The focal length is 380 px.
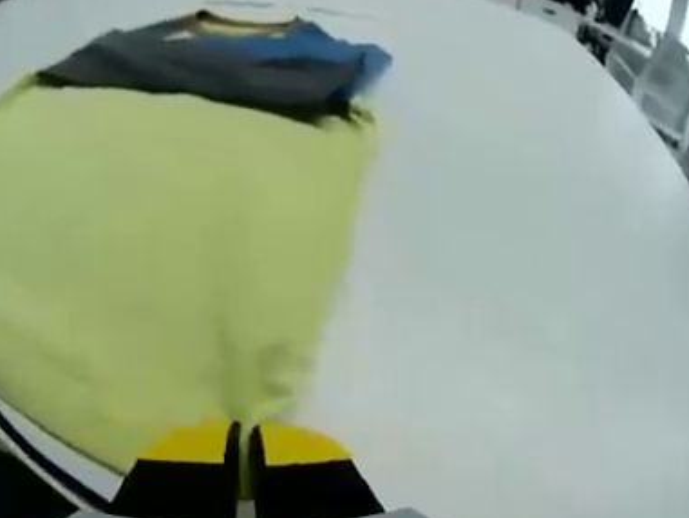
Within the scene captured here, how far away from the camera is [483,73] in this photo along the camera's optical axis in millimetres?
370

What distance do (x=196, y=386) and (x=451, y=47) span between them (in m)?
0.467

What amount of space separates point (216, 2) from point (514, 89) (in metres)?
0.454

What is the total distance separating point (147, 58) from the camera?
286 millimetres

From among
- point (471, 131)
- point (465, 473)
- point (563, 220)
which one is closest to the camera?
point (465, 473)

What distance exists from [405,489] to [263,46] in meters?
0.366

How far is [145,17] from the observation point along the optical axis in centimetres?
43.4

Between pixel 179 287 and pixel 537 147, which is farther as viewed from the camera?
pixel 537 147

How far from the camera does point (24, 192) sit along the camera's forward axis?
16.3cm

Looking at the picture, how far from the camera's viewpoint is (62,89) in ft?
0.852

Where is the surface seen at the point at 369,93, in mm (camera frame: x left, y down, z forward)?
(-25, -130, 287)

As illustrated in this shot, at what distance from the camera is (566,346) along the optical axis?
15.6 centimetres

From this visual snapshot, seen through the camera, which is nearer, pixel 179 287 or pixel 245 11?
pixel 179 287

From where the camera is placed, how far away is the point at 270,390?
0.392ft

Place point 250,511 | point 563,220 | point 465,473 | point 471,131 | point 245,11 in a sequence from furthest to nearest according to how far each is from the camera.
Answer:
point 245,11
point 471,131
point 563,220
point 465,473
point 250,511

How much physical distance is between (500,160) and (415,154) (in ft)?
0.220

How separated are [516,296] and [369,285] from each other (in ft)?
0.241

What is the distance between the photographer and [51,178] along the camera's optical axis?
174 mm

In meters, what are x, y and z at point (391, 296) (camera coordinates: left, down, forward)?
(-0.020, 0.015, 0.161)

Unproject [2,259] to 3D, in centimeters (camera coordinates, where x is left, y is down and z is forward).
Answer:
(16.2, 0.1, 13.1)

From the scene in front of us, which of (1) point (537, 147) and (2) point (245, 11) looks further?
(2) point (245, 11)

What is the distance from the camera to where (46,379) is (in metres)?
0.103

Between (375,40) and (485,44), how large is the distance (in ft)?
0.651
